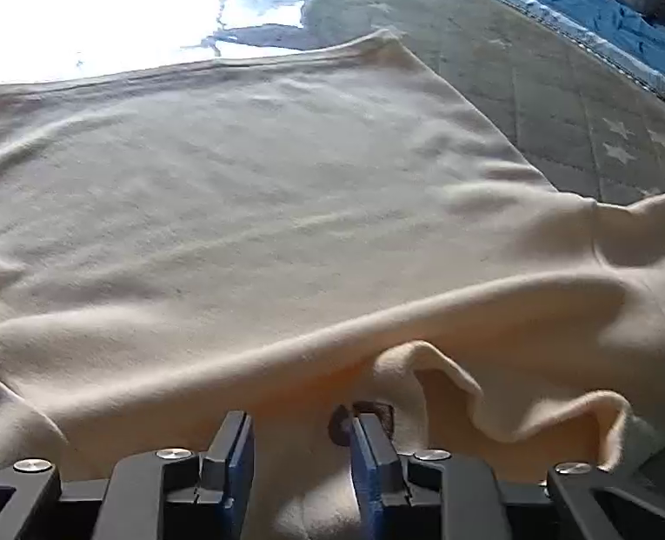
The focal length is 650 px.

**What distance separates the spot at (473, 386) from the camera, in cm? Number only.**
19.6

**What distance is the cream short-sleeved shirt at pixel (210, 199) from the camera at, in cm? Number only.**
27.8

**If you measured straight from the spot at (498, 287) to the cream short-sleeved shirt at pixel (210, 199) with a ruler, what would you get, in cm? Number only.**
13.0

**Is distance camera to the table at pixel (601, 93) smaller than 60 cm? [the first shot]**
yes

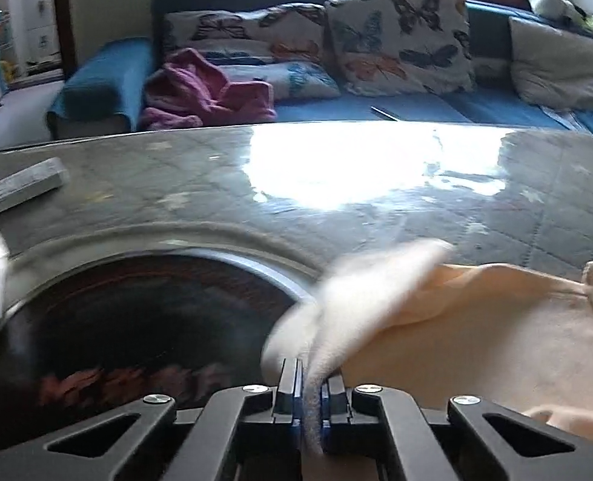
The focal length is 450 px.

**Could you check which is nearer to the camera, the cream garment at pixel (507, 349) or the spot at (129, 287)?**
cream garment at pixel (507, 349)

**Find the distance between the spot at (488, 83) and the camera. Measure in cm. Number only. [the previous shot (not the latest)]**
42.4

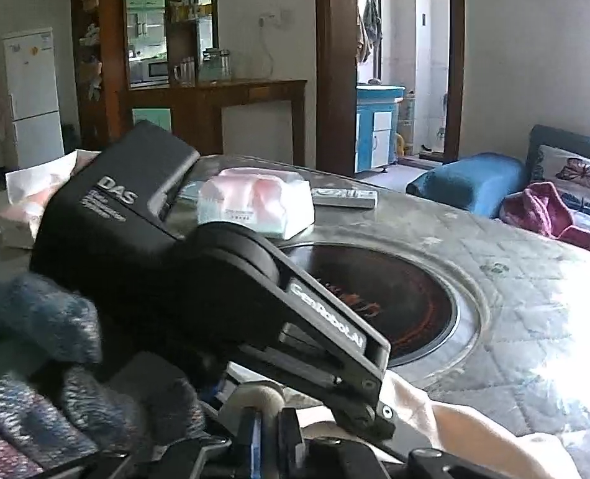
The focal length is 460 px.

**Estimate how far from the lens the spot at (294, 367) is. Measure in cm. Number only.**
15.3

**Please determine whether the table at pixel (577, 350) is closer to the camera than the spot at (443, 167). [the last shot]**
yes

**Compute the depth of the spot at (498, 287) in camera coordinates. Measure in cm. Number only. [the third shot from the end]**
21.9

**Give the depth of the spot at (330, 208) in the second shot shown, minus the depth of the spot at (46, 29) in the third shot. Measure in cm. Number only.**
-314.6

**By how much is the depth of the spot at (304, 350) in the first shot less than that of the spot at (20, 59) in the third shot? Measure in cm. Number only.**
318.9

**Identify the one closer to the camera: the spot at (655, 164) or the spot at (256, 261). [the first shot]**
spot at (256, 261)

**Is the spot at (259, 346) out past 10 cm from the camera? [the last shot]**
yes

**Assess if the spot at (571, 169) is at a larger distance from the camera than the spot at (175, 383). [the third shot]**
yes

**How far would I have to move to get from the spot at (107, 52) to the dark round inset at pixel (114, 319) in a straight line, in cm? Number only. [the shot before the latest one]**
141.0

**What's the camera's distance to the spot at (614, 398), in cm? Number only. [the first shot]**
18.3

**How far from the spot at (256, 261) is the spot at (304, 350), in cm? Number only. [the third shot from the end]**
6.5

